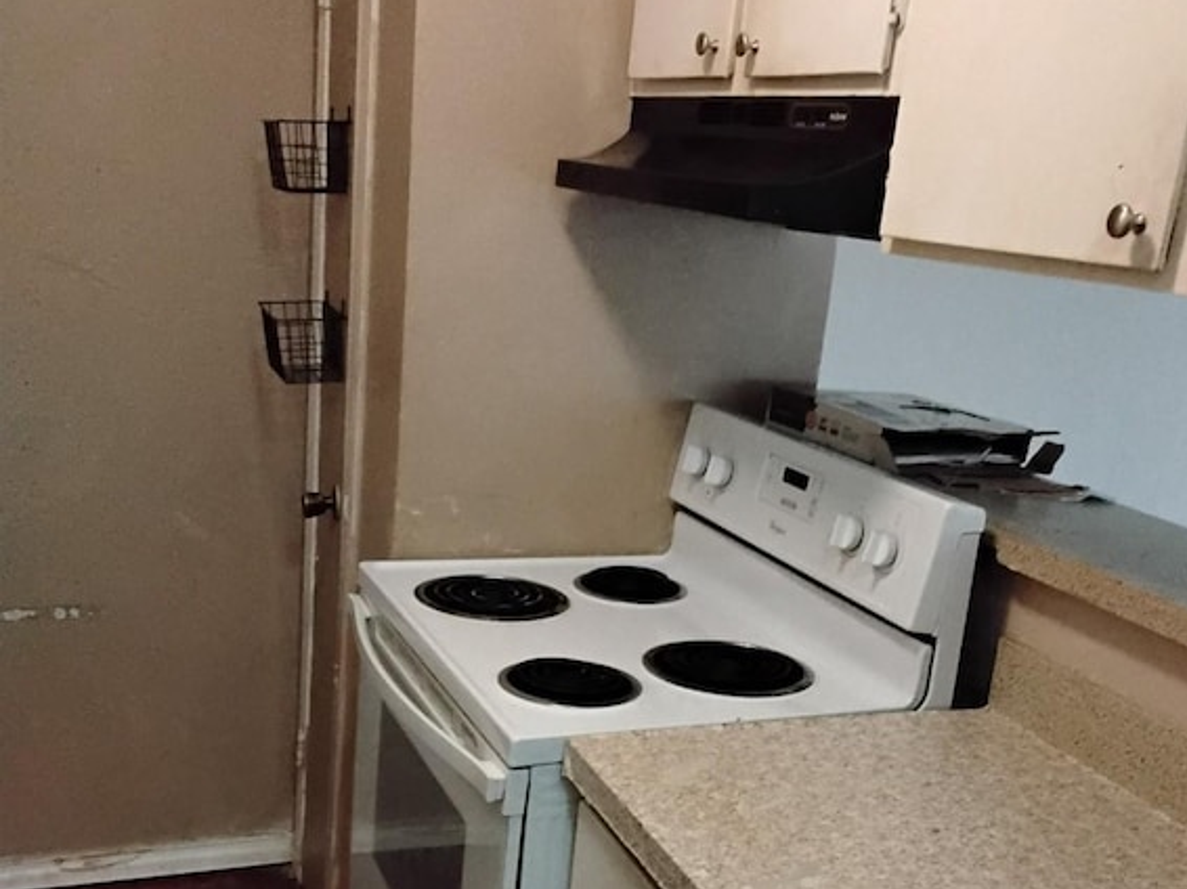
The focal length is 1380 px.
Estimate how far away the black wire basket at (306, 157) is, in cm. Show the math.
Edges: (266, 156), (350, 156)
Physical span ≈ 15.4 cm
Span in pixels = 350 − 266 = 84 px
Distance = focal length × physical span / span in pixels = 1380 × 15.4 / 84 = 253.0 cm
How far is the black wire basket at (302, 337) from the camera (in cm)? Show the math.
Edges: (263, 342), (345, 342)
Physical span ≈ 15.8 cm
Span in pixels = 345 − 263 = 82 px
Distance = focal length × physical span / span in pixels = 1380 × 15.8 / 82 = 265.9 cm
